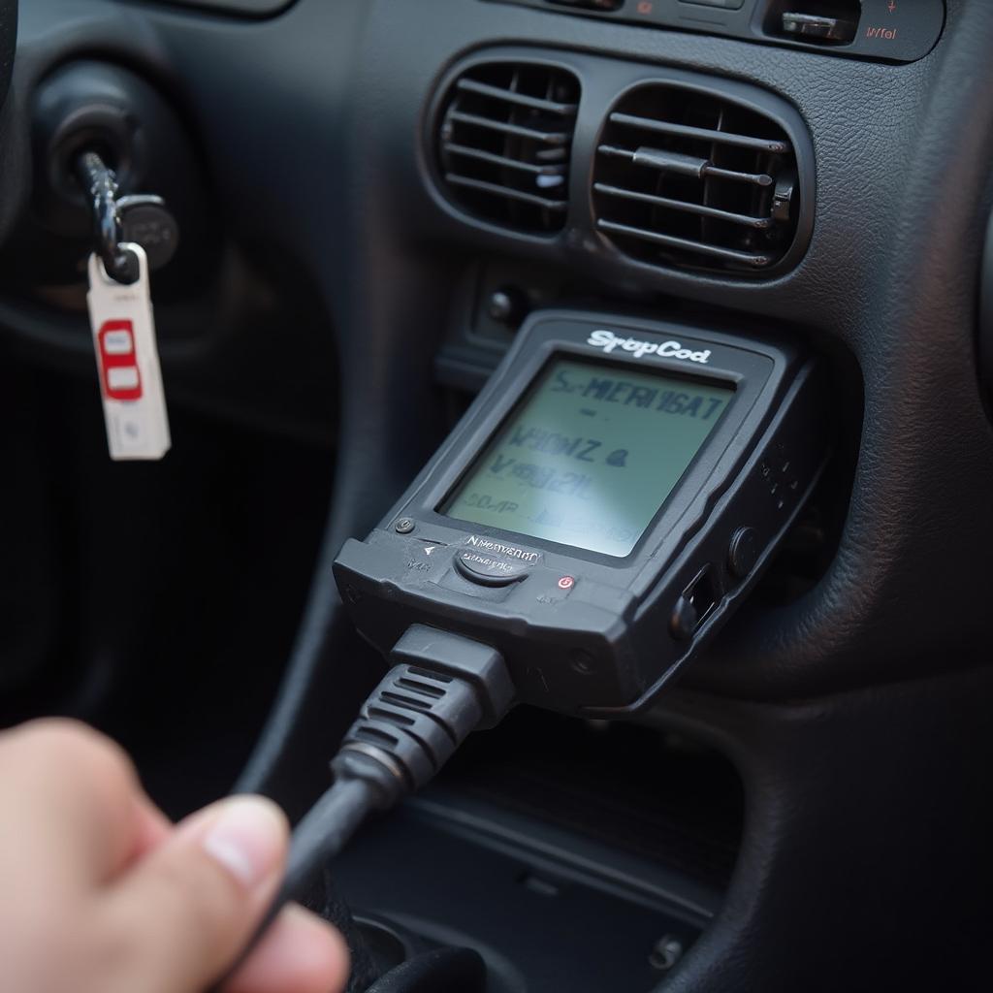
At its longest, the scanner lcd screen measures roughly 10.8 cm.
In reality, the scanner lcd screen is 7.0 cm wide.
The direct distance between the black plastic housing near (605, 589) and the keychain tag near (128, 362) works out to 24.8 cm.
